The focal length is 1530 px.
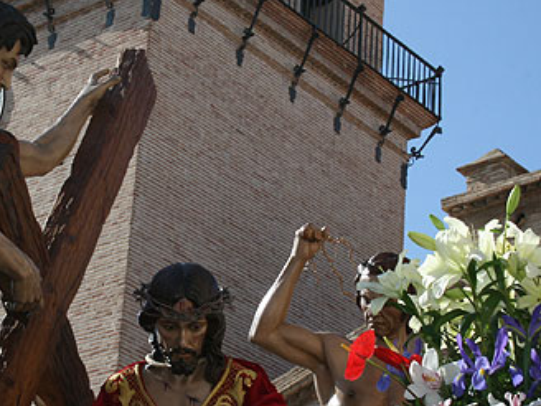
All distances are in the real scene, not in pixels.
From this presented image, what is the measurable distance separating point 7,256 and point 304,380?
12.0 metres

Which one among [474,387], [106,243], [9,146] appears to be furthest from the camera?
[106,243]

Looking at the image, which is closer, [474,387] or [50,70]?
[474,387]

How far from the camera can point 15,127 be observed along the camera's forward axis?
69.3ft

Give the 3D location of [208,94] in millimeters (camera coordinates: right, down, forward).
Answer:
(-834, -1455, 20708)

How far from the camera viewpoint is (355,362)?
3.95 metres

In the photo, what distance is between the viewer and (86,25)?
20853 mm

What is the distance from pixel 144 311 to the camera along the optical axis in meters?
5.30

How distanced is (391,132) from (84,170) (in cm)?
1860

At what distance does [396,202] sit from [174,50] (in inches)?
203

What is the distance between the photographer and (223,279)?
2013 centimetres

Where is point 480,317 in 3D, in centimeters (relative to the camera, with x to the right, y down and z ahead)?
(52, 29, 386)

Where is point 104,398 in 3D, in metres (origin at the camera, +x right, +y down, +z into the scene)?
(-0.59, 0.69, 5.38)

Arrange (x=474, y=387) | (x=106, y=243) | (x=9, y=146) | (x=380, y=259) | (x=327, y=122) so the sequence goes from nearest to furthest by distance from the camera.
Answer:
(x=474, y=387)
(x=9, y=146)
(x=380, y=259)
(x=106, y=243)
(x=327, y=122)

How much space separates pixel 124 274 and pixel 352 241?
496 cm

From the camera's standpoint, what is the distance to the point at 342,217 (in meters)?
22.5

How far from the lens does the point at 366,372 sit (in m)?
6.42

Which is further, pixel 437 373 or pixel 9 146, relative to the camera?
pixel 9 146

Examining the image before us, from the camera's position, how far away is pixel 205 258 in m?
20.0

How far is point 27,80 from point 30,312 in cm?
1677

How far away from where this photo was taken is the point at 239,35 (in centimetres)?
2134

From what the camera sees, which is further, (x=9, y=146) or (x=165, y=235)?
(x=165, y=235)

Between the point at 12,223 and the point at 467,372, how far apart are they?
6.09ft
